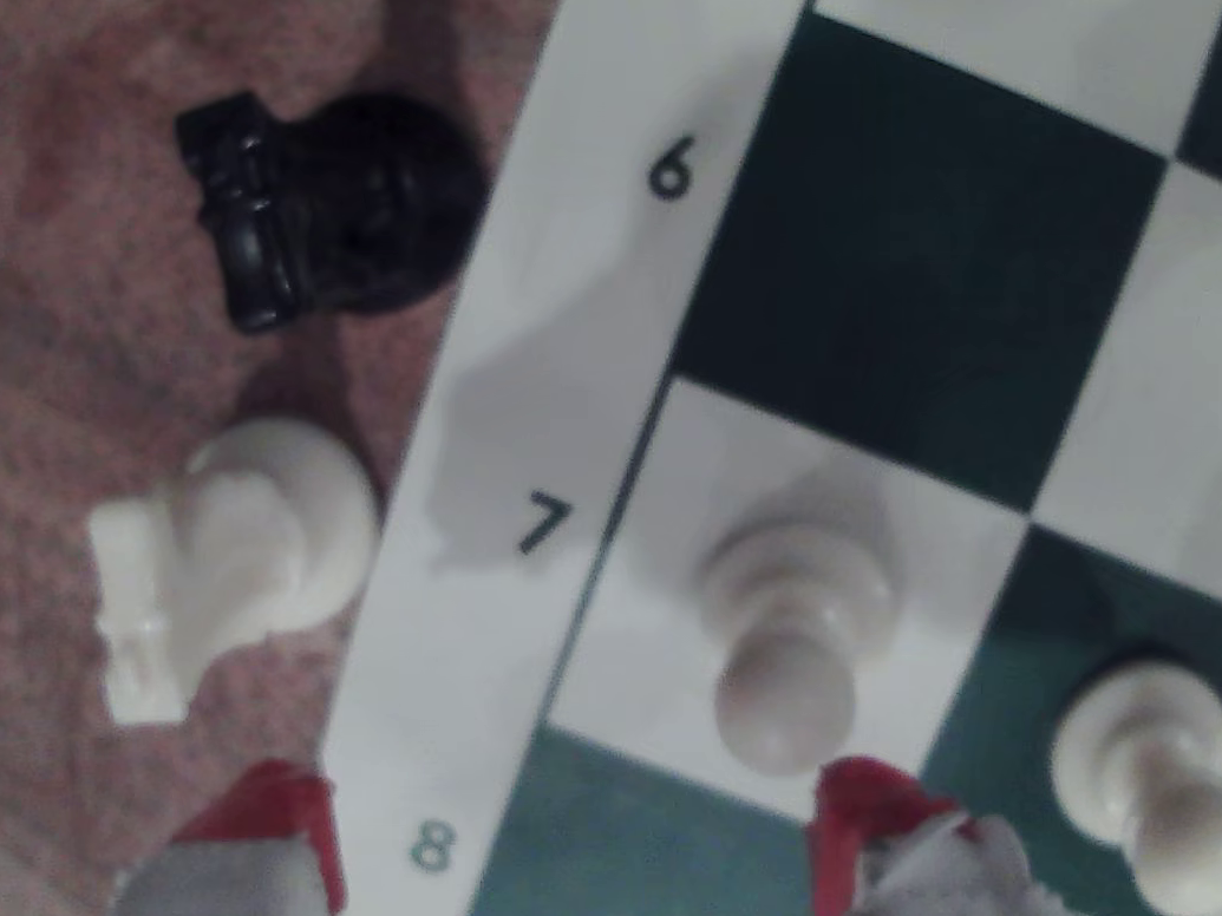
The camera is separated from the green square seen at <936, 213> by 131 millimeters.
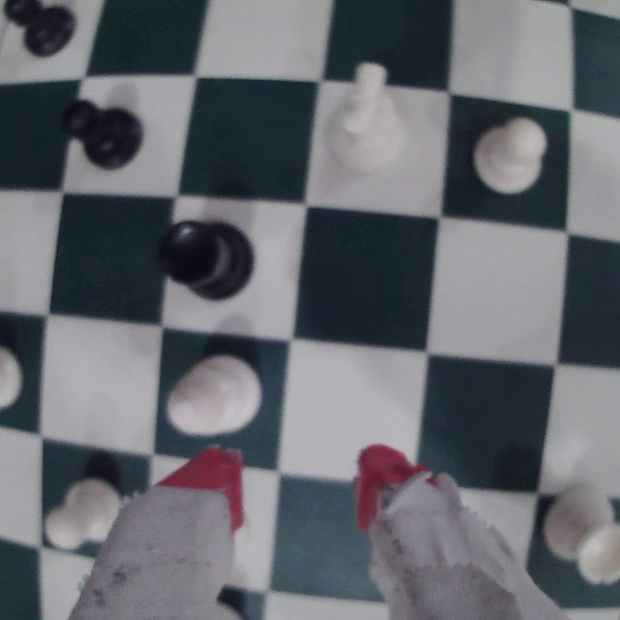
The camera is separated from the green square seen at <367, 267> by 195 millimeters.
